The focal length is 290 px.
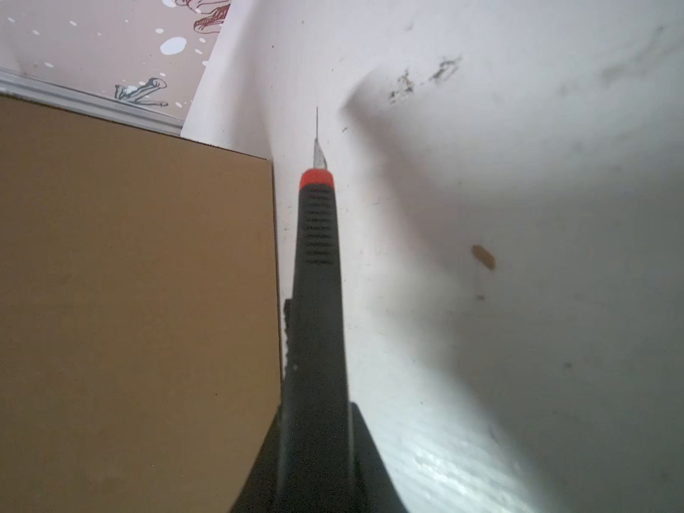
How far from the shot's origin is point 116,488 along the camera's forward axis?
0.447 feet

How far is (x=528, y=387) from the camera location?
8.4cm

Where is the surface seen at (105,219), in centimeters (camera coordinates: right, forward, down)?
(-13.5, 15.2, -2.0)

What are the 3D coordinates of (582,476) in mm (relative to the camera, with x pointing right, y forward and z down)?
(58, 75, 50)

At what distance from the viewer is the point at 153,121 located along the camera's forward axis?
0.68 meters

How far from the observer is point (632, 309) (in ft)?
0.23

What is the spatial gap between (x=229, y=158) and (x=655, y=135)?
0.21 metres

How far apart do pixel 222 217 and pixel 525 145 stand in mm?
174

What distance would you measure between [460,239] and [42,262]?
0.19 metres

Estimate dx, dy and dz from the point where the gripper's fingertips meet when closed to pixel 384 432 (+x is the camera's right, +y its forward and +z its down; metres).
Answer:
(0.026, 0.030, 0.021)

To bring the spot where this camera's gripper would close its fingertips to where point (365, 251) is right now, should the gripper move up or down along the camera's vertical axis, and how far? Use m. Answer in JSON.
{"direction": "up", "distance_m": 0.052}

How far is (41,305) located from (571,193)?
0.22m

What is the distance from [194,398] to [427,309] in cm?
14.4

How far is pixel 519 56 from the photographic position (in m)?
0.09

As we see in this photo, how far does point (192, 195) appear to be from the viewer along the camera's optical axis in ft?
0.60

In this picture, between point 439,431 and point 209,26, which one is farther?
point 209,26

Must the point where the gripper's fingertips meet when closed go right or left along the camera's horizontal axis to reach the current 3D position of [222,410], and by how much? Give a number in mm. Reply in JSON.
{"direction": "left", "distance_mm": 65}

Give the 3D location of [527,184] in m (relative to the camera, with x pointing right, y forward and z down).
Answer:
(0.052, 0.086, -0.019)

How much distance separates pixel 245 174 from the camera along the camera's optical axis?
0.21 meters

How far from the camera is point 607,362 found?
0.07 metres

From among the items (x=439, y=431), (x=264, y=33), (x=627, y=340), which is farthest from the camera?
(x=264, y=33)

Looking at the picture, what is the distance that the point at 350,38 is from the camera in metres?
0.15

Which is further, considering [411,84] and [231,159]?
[231,159]

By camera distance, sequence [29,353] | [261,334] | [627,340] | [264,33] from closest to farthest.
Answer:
[627,340]
[29,353]
[261,334]
[264,33]

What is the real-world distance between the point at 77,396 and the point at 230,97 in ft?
1.05

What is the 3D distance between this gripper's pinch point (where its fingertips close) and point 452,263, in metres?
0.07
